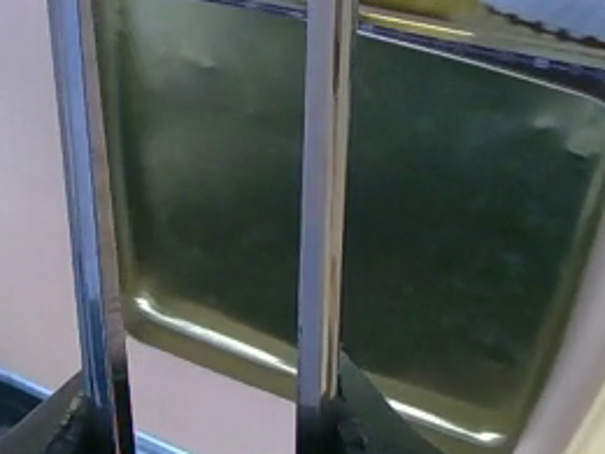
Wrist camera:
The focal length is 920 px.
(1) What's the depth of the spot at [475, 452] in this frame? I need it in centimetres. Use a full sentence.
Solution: The spot at [475, 452] appears at a camera distance of 37.2 centimetres.
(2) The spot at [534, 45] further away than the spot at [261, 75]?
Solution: No
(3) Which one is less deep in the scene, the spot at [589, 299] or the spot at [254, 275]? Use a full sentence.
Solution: Of the spot at [254, 275] and the spot at [589, 299], the one nearer the lens is the spot at [589, 299].
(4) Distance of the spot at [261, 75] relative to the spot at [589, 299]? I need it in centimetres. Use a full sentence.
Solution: The segment joining the spot at [589, 299] and the spot at [261, 75] has a length of 12.9 centimetres.
